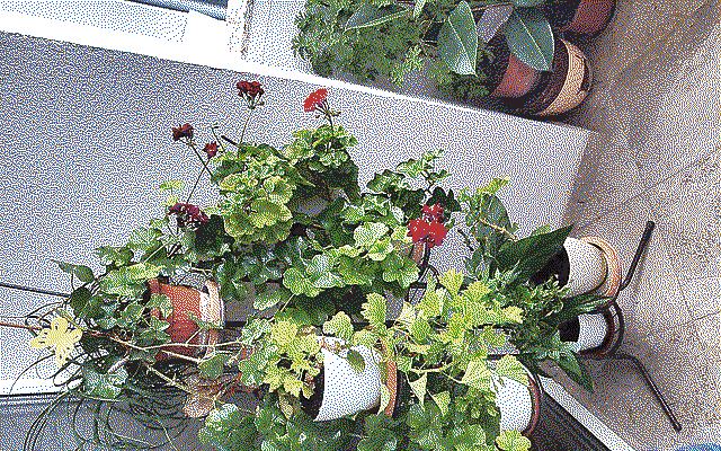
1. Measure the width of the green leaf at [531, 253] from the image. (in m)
0.06 metres.
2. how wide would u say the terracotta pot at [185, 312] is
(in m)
0.12 metres.
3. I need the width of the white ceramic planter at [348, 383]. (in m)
0.12 metres.
